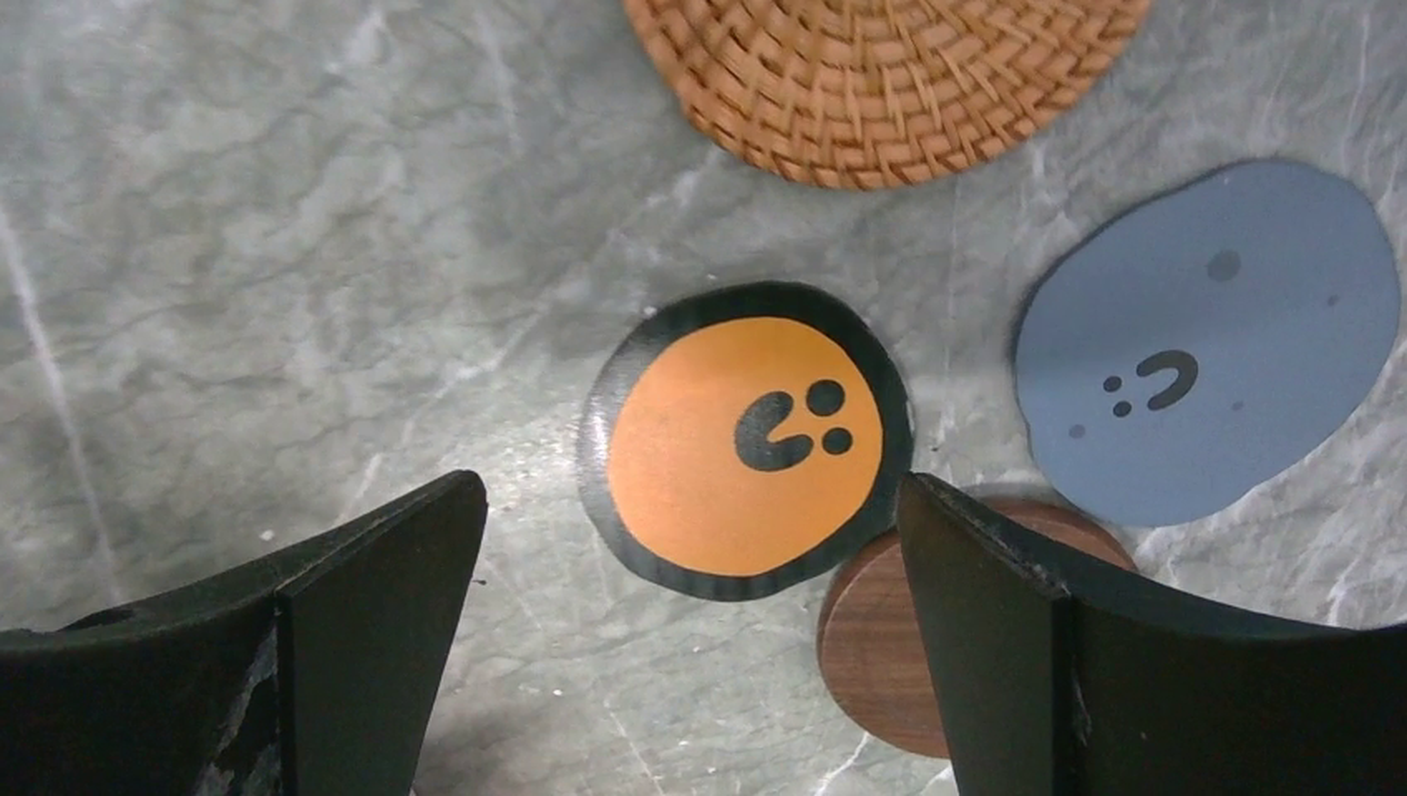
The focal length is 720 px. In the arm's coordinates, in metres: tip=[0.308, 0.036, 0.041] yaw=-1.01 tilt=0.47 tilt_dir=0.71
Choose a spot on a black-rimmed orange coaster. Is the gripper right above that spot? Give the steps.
Black-rimmed orange coaster: at (745, 446)
Where the gripper would land: (703, 419)
Offset right in the picture ≈ 0.010 m
Offset up in the picture ≈ -0.008 m
Picture right, in the arm's axes = (cos(yaw), sin(yaw)) = (cos(-1.01), sin(-1.01)) = (0.532, -0.847)
Picture up, in the arm's axes = (-sin(yaw), cos(yaw)) = (0.847, 0.532)
Move = offset right × picture right + offset up × picture up = 0.010 × (0.532, -0.847) + (-0.008) × (0.847, 0.532) = (-0.001, -0.013) m
Target = tip + move = (0.308, 0.036) + (-0.001, -0.013) = (0.307, 0.023) m
Distance to move = √((-0.001)² + (-0.013)²) = 0.013 m
Lined up (within 0.02 m)? 0.013 < 0.02, so yes
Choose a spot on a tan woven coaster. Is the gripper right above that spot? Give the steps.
Tan woven coaster: at (856, 92)
Where the gripper would land: (703, 419)
Offset right in the picture ≈ 0.032 m
Offset up in the picture ≈ 0.075 m
Picture right, in the arm's axes = (cos(yaw), sin(yaw)) = (cos(-1.01), sin(-1.01)) = (0.532, -0.847)
Picture up, in the arm's axes = (-sin(yaw), cos(yaw)) = (0.847, 0.532)
Move = offset right × picture right + offset up × picture up = 0.032 × (0.532, -0.847) + 0.075 × (0.847, 0.532) = (0.081, 0.013) m
Target = tip + move = (0.308, 0.036) + (0.081, 0.013) = (0.389, 0.049) m
Distance to move = √(0.081² + 0.013²) = 0.082 m
Lined up (within 0.02 m)? 0.082 ≥ 0.02, so no
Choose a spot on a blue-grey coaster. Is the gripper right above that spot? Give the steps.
Blue-grey coaster: at (1208, 332)
Where the gripper would land: (703, 419)
Offset right in the picture ≈ 0.116 m
Offset up in the picture ≈ 0.024 m
Picture right, in the arm's axes = (cos(yaw), sin(yaw)) = (cos(-1.01), sin(-1.01)) = (0.532, -0.847)
Picture up, in the arm's axes = (-sin(yaw), cos(yaw)) = (0.847, 0.532)
Move = offset right × picture right + offset up × picture up = 0.116 × (0.532, -0.847) + 0.024 × (0.847, 0.532) = (0.082, -0.085) m
Target = tip + move = (0.308, 0.036) + (0.082, -0.085) = (0.390, -0.049) m
Distance to move = √(0.082² + (-0.085)²) = 0.118 m
Lined up (within 0.02 m)? 0.118 ≥ 0.02, so no
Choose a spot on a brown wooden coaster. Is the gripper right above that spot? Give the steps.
Brown wooden coaster: at (871, 655)
Where the gripper would land: (703, 419)
Offset right in the picture ≈ 0.047 m
Offset up in the picture ≈ -0.072 m
Picture right, in the arm's axes = (cos(yaw), sin(yaw)) = (cos(-1.01), sin(-1.01)) = (0.532, -0.847)
Picture up, in the arm's axes = (-sin(yaw), cos(yaw)) = (0.847, 0.532)
Move = offset right × picture right + offset up × picture up = 0.047 × (0.532, -0.847) + (-0.072) × (0.847, 0.532) = (-0.036, -0.078) m
Target = tip + move = (0.308, 0.036) + (-0.036, -0.078) = (0.272, -0.042) m
Distance to move = √((-0.036)² + (-0.078)²) = 0.086 m
Lined up (within 0.02 m)? 0.086 ≥ 0.02, so no
